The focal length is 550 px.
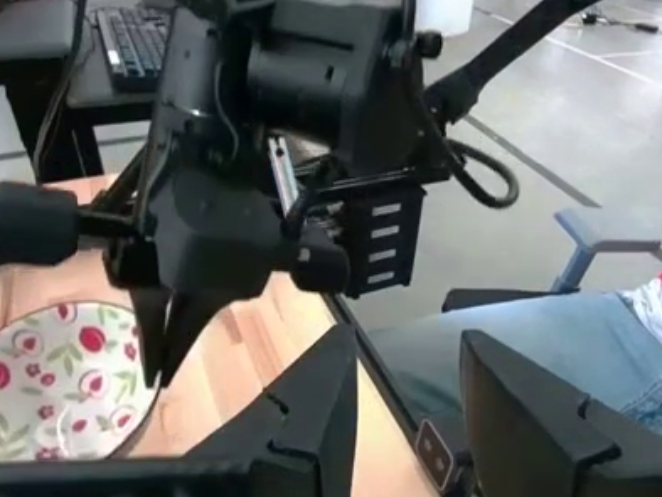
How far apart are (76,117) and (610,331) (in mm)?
873

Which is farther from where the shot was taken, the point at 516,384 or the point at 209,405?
the point at 209,405

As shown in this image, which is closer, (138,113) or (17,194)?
(17,194)

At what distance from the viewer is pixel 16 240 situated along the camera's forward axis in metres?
0.248

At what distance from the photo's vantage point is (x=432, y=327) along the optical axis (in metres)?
0.832

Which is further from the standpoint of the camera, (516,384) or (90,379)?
(90,379)

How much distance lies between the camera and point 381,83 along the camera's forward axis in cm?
22.8

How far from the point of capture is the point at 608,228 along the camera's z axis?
0.887m

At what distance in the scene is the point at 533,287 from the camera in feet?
6.038

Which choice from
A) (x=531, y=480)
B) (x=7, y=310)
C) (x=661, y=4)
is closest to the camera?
(x=531, y=480)

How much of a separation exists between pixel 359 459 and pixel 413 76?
31.8 centimetres

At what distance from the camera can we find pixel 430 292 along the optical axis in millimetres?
1808

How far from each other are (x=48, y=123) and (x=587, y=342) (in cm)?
87.6

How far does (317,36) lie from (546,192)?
2.333 metres

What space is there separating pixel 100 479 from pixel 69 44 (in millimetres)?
963

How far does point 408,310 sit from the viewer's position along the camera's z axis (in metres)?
1.738

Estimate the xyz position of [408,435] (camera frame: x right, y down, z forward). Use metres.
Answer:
(0.066, 0.159, 0.458)

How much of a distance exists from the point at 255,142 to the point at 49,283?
1.467 ft

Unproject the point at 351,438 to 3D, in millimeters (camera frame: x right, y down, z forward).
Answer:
(3, 32, 90)

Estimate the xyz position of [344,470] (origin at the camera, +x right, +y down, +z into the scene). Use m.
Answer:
(0.002, 0.035, 0.085)

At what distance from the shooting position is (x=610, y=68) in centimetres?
376.0

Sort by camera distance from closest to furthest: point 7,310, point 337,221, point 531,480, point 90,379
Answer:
point 531,480 → point 90,379 → point 7,310 → point 337,221

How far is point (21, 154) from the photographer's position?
0.932m
